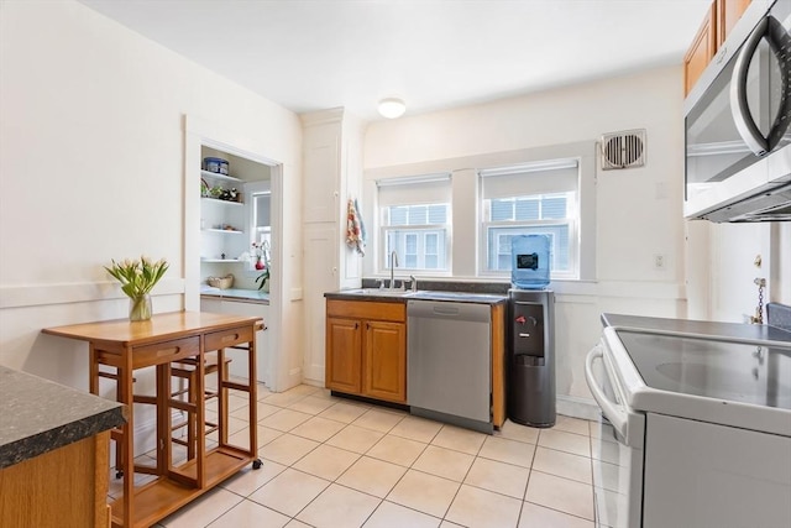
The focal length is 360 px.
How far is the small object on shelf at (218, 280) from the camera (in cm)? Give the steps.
Edges: (206, 283), (234, 279)
Physical span ≈ 32.8 cm
Span in the image = √((234 − 206)² + (283 − 279)²) = 28 px
Depth = focal length × physical span / span in the image = 360 × 32.8 / 28 = 421.7 cm
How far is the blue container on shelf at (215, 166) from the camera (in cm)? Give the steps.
Edges: (202, 162), (228, 167)
Physical span ≈ 30.0 cm
Span in the image = √((228 − 202)² + (167 − 162)²) = 26 px
Depth = focal length × physical span / span in the image = 360 × 30.0 / 26 = 415.4 cm
